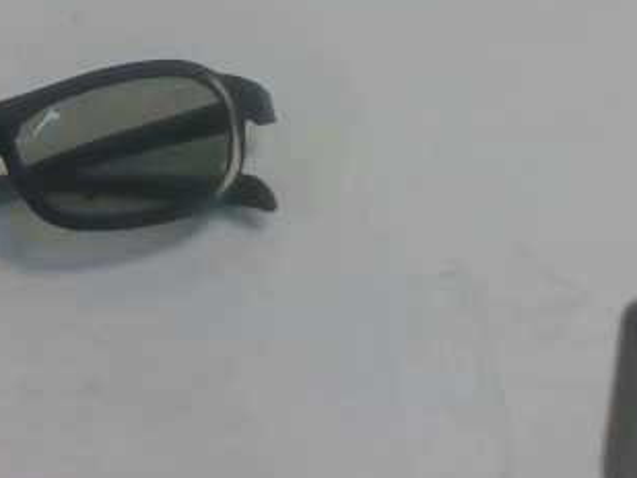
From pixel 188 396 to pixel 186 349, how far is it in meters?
0.015

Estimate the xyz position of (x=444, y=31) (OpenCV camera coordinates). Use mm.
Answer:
(39, -65, 390)

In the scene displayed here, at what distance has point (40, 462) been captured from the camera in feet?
0.954

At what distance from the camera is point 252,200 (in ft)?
1.124

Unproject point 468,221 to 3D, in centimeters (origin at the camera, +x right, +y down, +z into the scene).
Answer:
(3.9, -0.5, 33.2)

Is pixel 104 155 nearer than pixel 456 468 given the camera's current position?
No

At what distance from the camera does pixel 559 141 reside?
34.9 centimetres

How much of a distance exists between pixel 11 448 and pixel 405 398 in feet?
0.305

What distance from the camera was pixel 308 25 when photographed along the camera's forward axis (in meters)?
0.400

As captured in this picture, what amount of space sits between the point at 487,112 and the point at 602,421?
4.28 inches

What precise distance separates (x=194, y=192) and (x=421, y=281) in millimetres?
66

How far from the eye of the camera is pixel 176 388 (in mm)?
302

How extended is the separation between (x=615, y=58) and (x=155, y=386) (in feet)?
0.552

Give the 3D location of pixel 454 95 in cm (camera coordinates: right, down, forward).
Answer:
(4.0, -4.2, 36.8)

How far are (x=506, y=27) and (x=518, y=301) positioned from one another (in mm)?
111

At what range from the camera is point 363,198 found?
1.122 ft

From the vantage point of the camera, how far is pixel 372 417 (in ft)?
0.957

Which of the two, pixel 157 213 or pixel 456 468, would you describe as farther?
pixel 157 213

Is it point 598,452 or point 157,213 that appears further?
point 157,213

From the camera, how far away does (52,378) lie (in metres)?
0.308

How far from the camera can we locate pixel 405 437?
28.7cm
